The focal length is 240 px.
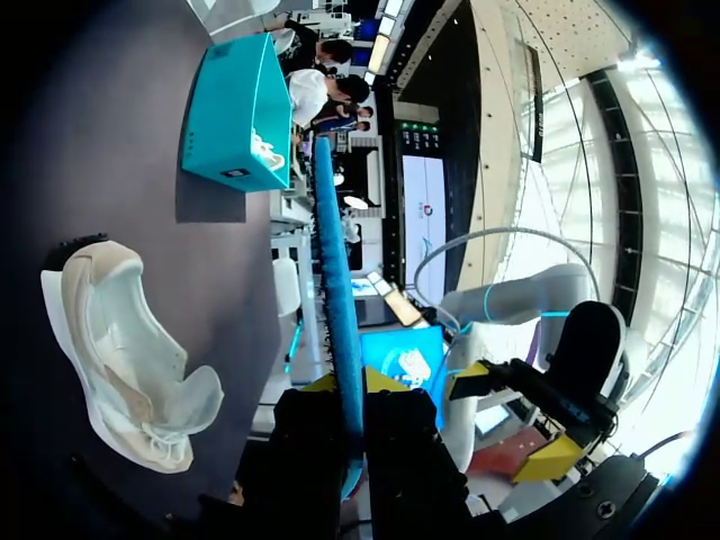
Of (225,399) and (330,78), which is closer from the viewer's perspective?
(225,399)

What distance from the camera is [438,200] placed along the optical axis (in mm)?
6787

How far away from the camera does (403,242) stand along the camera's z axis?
7.084 meters

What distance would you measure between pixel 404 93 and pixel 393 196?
11.632 feet

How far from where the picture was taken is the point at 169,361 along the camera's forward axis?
0.165 meters

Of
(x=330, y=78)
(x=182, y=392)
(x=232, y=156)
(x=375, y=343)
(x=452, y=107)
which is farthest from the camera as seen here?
(x=452, y=107)

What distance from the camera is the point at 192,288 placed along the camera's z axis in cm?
36.4

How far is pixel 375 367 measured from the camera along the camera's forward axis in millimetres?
1662

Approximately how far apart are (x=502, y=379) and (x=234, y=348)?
576mm

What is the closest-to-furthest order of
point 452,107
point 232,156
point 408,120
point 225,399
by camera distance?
point 232,156 < point 225,399 < point 452,107 < point 408,120

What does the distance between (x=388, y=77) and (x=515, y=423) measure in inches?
365.69

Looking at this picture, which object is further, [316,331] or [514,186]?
[514,186]

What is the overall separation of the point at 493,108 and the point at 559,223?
3373 millimetres

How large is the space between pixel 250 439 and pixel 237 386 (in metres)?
1.617

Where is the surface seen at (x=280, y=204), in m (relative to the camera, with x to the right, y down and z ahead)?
(-0.826, -0.767, 2.386)

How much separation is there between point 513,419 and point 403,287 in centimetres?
535.2

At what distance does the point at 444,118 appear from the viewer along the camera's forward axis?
594.9 centimetres

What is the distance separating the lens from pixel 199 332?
0.374m

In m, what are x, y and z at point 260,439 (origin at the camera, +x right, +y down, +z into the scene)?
(-0.813, 1.370, 1.525)

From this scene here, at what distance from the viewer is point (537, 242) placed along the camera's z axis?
434.4 centimetres

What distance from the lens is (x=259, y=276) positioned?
0.800 metres

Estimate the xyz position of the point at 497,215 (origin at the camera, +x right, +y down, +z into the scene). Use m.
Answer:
(3.745, -1.608, 5.430)

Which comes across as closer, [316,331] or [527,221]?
[316,331]
